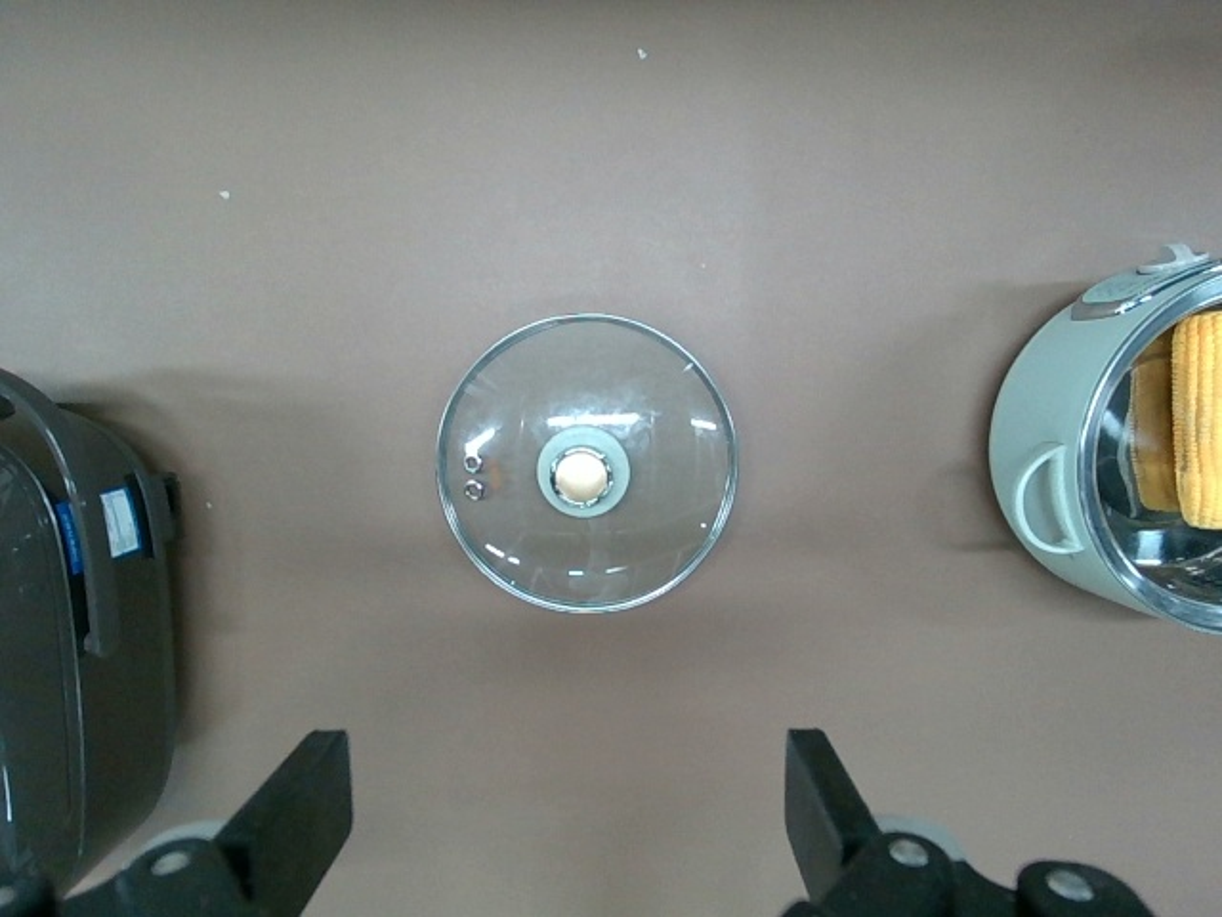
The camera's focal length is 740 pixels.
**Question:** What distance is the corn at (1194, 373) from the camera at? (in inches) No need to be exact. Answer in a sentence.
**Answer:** From the viewpoint of this photo, the corn at (1194, 373) is 20 inches away.

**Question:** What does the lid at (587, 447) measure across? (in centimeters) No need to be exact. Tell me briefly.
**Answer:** The width of the lid at (587, 447) is 24 centimeters.

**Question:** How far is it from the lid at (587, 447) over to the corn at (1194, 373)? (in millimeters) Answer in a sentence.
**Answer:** The actual distance between the lid at (587, 447) and the corn at (1194, 373) is close to 429 millimeters.

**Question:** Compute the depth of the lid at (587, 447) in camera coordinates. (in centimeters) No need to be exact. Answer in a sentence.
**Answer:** The lid at (587, 447) appears at a camera distance of 55 centimeters.

